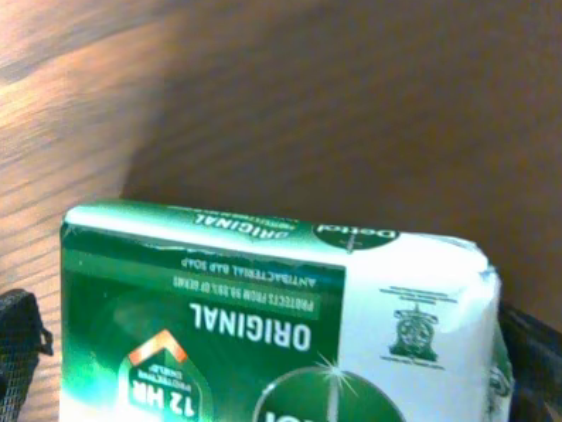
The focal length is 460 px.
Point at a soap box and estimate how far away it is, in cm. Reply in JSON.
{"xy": [247, 317], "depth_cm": 8.1}
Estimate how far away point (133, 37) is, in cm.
11.9
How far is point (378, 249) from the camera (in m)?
0.078
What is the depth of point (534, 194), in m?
0.093
